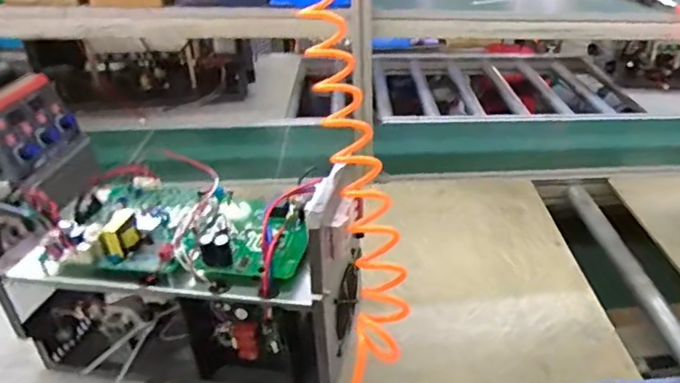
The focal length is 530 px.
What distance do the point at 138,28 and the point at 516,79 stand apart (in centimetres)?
159.2

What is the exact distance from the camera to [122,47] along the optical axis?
1.470 m

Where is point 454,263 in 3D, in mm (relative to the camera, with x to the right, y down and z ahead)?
(219, 135, 976)

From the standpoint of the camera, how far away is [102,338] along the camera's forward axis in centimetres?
86.9

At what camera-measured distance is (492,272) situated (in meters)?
0.960

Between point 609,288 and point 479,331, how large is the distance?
102.8 centimetres

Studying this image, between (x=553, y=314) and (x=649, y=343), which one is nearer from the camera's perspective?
(x=553, y=314)

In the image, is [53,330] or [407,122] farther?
[407,122]

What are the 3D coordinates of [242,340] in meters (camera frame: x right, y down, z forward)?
(-0.121, 0.197, 0.760)

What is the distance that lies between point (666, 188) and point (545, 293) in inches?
20.33

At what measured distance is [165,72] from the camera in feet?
5.554

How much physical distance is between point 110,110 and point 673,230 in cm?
141.2

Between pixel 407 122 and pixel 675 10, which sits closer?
pixel 675 10

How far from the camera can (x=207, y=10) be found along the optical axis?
1.054 m

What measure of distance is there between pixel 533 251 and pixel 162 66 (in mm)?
1221

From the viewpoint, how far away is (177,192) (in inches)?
32.78

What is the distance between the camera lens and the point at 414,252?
3.250ft

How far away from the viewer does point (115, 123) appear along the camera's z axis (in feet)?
4.856

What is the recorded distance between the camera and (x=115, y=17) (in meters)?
1.035

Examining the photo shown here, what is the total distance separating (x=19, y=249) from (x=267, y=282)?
1.028ft

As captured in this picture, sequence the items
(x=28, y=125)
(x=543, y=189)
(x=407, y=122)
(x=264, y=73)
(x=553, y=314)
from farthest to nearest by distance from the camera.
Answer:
(x=264, y=73)
(x=407, y=122)
(x=543, y=189)
(x=28, y=125)
(x=553, y=314)

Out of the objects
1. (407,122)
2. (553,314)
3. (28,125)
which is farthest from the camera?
(407,122)

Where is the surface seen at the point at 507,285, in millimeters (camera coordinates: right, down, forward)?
(308, 171, 931)
